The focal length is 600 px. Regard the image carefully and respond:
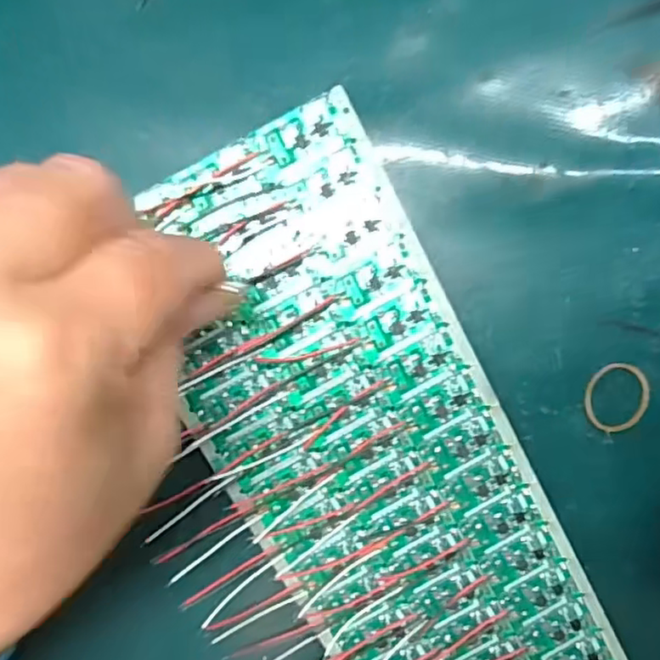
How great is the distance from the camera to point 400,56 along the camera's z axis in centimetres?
25.8

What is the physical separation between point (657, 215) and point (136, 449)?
228 mm

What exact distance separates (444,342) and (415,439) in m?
0.041

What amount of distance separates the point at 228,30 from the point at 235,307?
105 millimetres

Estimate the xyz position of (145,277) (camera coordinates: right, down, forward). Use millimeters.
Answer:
(-41, -10, 144)

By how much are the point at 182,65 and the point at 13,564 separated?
7.69 inches

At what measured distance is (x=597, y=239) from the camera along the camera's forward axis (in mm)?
253

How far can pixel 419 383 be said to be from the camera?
0.797ft

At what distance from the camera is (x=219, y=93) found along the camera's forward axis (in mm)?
257

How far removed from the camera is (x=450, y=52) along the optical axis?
257 millimetres

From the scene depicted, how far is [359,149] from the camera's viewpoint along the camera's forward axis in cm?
24.4

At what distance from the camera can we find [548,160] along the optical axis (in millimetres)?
252

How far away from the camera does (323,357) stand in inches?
9.52

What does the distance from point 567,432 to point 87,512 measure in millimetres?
200

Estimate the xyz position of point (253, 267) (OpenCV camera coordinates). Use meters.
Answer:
(-0.028, -0.021, 0.240)

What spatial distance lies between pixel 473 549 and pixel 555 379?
0.082 meters

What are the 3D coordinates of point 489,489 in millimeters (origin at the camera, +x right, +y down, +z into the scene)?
(68, 68, 242)

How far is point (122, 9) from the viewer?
255 mm
